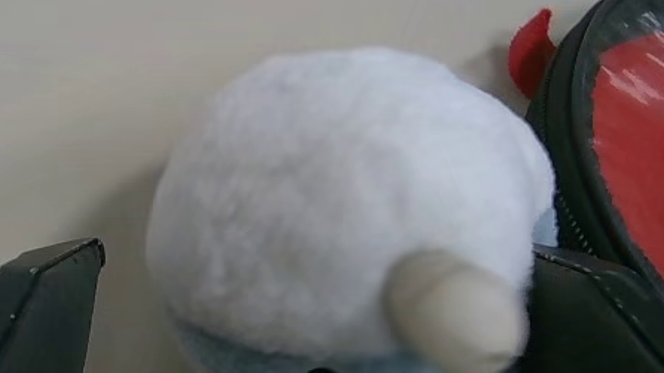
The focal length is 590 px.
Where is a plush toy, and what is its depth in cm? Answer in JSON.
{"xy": [352, 207], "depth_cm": 8.0}
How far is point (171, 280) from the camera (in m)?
0.090
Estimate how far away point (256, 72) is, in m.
0.099
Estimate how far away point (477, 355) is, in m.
0.076
